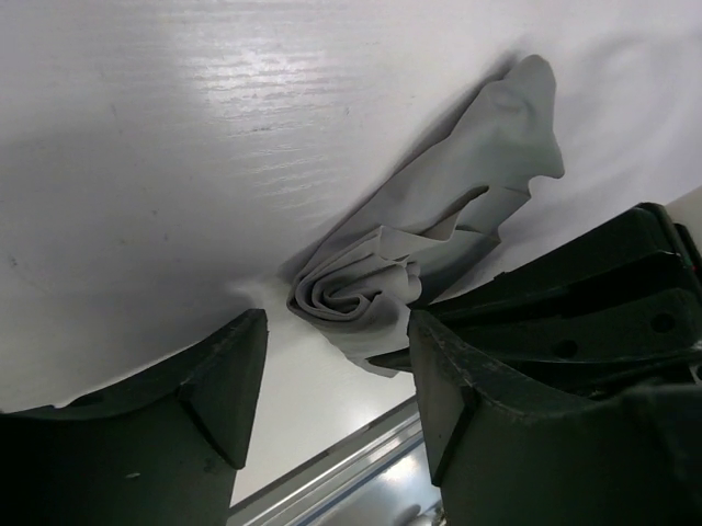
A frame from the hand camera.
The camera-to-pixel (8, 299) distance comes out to 4 inches.
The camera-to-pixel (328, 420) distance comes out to 10 inches.
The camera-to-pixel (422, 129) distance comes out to 6 inches.
